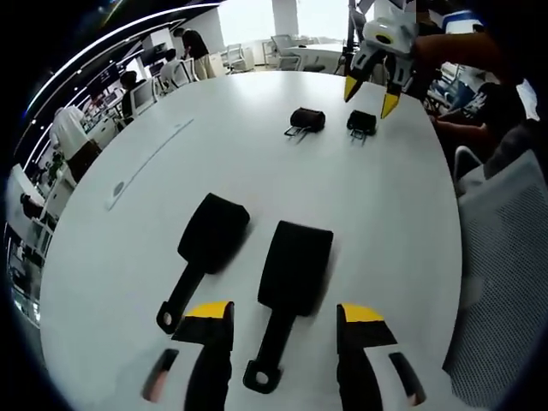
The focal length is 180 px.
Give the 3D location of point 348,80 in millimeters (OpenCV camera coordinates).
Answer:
(110, -228, 222)

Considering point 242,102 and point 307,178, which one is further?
point 242,102

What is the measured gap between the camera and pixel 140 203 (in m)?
0.229

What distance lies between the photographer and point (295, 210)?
0.198m

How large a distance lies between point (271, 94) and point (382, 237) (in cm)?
42.9

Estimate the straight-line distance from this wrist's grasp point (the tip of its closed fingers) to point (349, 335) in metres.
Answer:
0.053

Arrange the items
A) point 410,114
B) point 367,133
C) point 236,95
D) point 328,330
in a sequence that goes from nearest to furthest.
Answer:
point 328,330, point 367,133, point 410,114, point 236,95

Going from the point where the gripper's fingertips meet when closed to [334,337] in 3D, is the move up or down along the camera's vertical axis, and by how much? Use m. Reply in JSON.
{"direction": "down", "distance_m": 0.045}

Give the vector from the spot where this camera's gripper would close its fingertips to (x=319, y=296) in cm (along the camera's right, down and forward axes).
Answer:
(3.0, 1.1, 3.4)

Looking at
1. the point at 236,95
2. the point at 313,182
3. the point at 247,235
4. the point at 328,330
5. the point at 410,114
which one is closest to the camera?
the point at 328,330

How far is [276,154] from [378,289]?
0.705 ft

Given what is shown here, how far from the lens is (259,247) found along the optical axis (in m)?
0.178

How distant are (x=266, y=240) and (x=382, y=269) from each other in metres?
0.121

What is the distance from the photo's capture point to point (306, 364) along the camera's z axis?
11.8cm

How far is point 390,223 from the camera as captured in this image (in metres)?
0.180

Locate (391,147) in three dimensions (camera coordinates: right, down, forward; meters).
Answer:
(0.184, -0.119, 0.249)

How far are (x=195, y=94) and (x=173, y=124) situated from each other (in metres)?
0.251

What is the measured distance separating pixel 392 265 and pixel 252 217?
0.159 meters

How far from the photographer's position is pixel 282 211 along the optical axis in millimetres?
199

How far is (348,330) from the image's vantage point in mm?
75

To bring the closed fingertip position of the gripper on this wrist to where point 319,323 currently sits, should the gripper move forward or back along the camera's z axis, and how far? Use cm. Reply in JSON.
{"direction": "forward", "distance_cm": 2.1}

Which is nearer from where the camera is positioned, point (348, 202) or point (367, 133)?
point (348, 202)

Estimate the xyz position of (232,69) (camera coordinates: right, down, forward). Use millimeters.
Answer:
(-1149, -3423, 3015)

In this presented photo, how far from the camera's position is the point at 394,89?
0.187 metres

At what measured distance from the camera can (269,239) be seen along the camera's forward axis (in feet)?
0.598

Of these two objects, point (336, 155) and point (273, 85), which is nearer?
point (336, 155)
